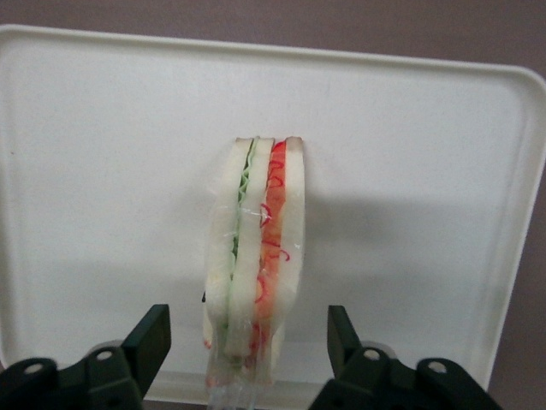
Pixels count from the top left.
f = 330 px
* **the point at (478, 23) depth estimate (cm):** 20.7
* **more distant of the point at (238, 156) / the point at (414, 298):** point at (414, 298)
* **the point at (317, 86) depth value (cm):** 21.7
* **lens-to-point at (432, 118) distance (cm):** 21.9
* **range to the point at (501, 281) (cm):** 24.0
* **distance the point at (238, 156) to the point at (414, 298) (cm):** 16.6
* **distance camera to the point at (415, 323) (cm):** 24.9
